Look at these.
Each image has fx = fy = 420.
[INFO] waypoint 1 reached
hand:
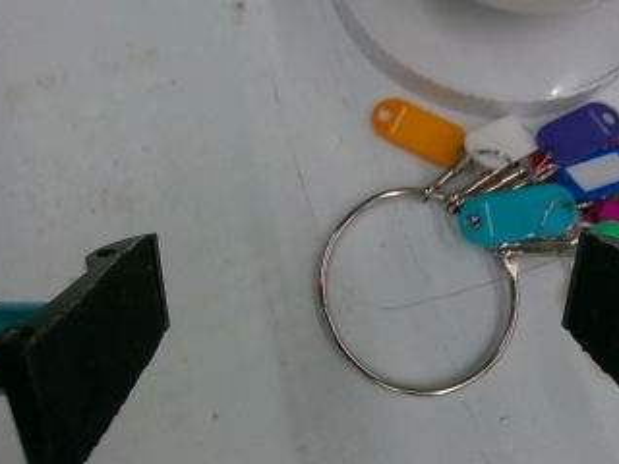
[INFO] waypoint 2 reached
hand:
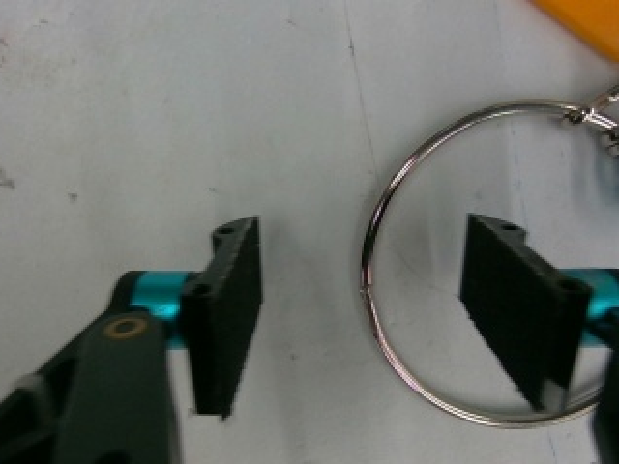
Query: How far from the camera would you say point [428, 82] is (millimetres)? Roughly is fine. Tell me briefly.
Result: Approximately 103 millimeters.
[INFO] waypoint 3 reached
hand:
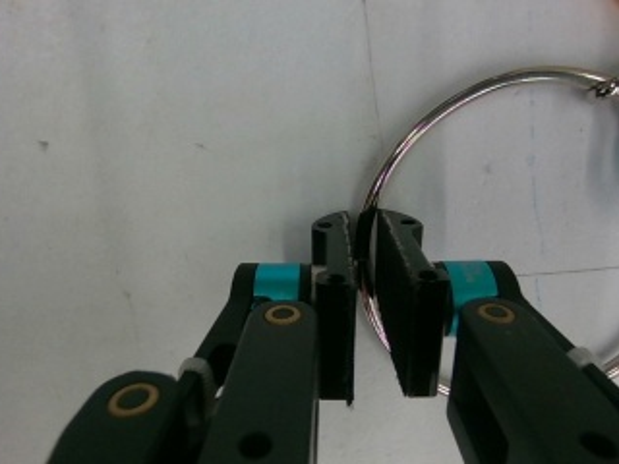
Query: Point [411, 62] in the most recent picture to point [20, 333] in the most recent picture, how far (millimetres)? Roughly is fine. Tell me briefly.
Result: Just about 122 millimeters.
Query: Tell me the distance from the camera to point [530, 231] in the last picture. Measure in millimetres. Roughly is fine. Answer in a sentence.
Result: The camera is 103 millimeters from point [530, 231] in the last picture.
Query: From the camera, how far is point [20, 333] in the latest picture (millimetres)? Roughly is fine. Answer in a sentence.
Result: That's 115 millimeters.
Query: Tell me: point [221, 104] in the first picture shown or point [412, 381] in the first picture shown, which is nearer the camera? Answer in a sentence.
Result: Point [412, 381] in the first picture shown is the nearer one.
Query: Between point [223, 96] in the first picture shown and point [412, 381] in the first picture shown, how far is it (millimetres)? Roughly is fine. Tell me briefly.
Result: Just about 155 millimeters.
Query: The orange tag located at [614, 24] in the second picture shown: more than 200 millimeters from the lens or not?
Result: nope
